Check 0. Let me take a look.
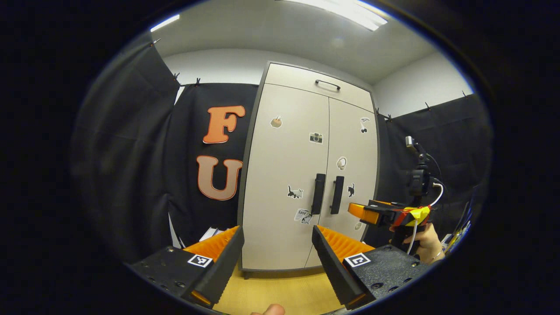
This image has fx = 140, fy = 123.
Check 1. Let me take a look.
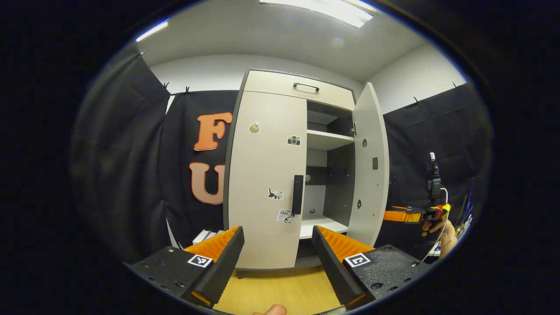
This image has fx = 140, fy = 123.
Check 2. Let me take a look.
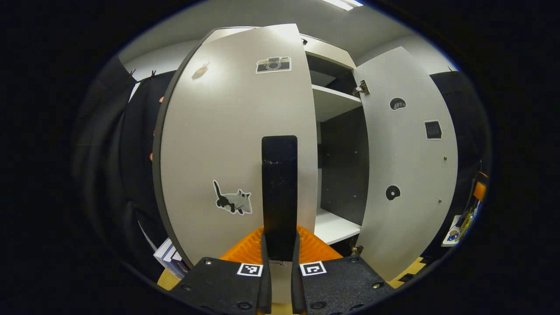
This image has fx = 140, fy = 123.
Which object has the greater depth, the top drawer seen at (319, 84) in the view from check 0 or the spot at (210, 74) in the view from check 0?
the spot at (210, 74) in the view from check 0

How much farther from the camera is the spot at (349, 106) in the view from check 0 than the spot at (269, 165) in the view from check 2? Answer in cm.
38.4 cm

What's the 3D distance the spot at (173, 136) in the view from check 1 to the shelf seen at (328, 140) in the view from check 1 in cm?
~102.9 cm

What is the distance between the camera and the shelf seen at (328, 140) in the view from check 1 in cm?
~58.3 cm

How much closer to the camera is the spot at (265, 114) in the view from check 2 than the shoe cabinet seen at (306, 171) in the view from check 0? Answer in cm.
28.3 cm

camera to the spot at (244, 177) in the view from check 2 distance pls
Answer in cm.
~15.0 cm

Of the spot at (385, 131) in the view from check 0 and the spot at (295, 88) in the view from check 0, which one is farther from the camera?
the spot at (385, 131) in the view from check 0

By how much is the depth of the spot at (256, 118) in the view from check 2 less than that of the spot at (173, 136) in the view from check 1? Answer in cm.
66.3 cm

